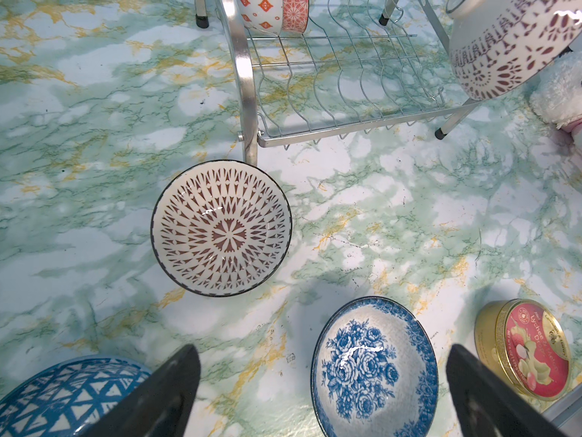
**Horizontal direction for moving the brown starburst bowl located at (221,213) to the blue rose bowl located at (373,364)? (left/right)
(1) left (2) right**
(2) right

**To decrease the distance from the blue rose bowl located at (373,364), which vertical direction in the image should the gripper take?
(1) down (2) up**
(1) down

**When the brown starburst bowl located at (221,213) is moved to the blue rose bowl located at (373,364), is the motion up or down in the image?
(1) down (2) up**
(1) down

**If the gripper moves 300 millimetres forward, will its fingertips overshoot the brown starburst bowl located at (221,213)?
(1) No (2) Yes**
(2) Yes

